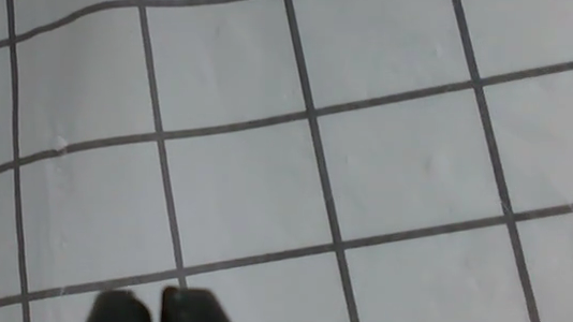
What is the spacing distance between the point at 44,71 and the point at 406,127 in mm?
109

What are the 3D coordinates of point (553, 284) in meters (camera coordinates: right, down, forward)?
(0.073, 0.034, 0.289)

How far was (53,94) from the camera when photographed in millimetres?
280

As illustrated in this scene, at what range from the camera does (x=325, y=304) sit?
287mm

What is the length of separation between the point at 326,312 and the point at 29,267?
87 mm

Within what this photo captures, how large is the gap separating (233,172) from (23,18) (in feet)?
0.268

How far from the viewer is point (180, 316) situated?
4.16 inches

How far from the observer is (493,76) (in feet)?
0.973

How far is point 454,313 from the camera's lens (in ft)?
0.943

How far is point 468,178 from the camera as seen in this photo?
292 mm

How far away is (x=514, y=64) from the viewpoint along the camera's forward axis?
0.297 metres

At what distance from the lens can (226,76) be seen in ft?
0.965

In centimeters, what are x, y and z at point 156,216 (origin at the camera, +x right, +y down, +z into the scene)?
(-3.8, 1.6, 28.1)

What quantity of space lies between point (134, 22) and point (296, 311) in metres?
0.097

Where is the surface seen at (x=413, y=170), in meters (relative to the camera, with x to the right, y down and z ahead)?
(0.036, 0.002, 0.293)

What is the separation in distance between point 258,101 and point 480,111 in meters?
0.064

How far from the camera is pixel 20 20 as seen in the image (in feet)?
0.963

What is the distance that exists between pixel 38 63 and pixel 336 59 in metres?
0.090
